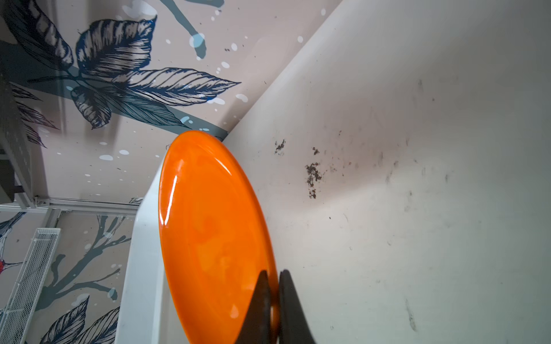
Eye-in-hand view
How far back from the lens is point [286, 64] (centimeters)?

38 cm

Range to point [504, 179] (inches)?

5 in

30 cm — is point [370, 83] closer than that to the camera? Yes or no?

Yes

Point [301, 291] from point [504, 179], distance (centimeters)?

22 cm

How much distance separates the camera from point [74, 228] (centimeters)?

73 cm

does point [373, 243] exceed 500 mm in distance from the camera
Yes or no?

No

